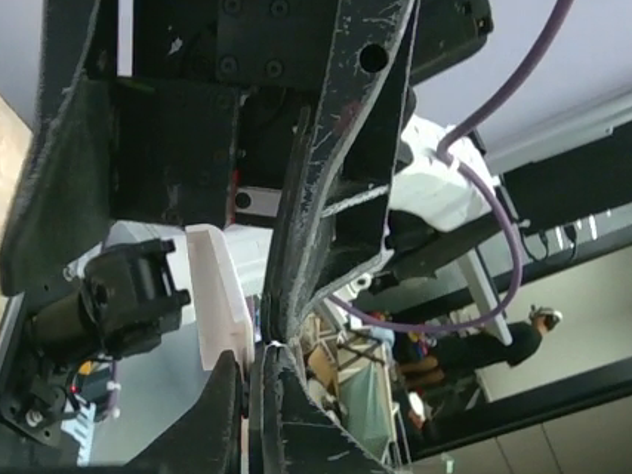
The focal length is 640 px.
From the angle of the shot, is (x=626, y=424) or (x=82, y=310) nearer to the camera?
(x=82, y=310)

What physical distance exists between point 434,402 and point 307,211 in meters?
4.90

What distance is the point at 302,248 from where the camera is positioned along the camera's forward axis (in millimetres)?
153

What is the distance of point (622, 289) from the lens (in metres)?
4.66

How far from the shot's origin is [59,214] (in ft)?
0.56

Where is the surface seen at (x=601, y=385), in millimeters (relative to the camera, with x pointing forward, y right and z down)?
(4249, 1834, 968)

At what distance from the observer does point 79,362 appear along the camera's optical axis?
0.55 meters

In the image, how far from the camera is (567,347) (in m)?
4.56

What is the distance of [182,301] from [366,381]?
250.1 centimetres

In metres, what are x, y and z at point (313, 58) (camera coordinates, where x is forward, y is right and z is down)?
(0.193, -0.002, -0.052)

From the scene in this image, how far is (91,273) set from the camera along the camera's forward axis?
0.52 metres

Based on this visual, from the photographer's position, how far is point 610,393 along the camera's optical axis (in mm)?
4207

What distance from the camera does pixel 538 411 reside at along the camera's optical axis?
14.174 feet

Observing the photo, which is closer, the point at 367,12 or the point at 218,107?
the point at 367,12

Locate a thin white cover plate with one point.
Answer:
[219,291]

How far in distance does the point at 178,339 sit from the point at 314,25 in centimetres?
68.3

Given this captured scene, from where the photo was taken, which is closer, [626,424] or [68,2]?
[68,2]

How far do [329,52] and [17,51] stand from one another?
62.8 centimetres
